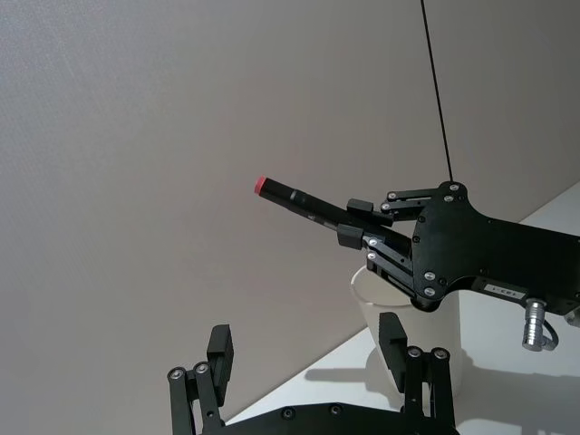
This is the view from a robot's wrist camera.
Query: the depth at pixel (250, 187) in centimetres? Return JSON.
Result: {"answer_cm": 33.8}
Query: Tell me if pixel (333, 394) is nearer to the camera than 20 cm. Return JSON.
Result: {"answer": false}
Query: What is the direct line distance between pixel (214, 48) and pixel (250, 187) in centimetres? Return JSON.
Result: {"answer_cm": 12.5}
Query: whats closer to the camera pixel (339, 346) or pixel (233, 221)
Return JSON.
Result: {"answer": "pixel (233, 221)"}
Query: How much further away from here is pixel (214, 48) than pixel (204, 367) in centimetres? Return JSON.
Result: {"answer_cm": 14.4}
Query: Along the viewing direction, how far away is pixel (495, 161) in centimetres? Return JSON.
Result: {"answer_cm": 51.2}
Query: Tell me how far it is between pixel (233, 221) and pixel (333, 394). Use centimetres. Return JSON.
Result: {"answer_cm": 19.9}
